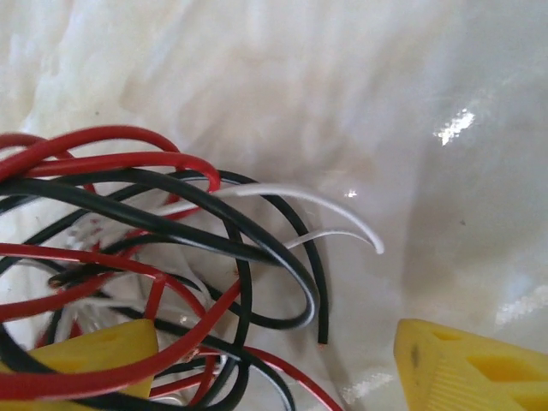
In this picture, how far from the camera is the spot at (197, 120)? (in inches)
~4.4 inches

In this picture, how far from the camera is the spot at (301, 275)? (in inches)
~3.1 inches

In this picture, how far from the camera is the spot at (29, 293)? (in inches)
~5.6 inches

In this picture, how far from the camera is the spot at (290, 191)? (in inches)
~3.9 inches

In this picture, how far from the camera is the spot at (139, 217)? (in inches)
~2.7 inches

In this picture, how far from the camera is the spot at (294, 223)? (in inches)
~4.0 inches

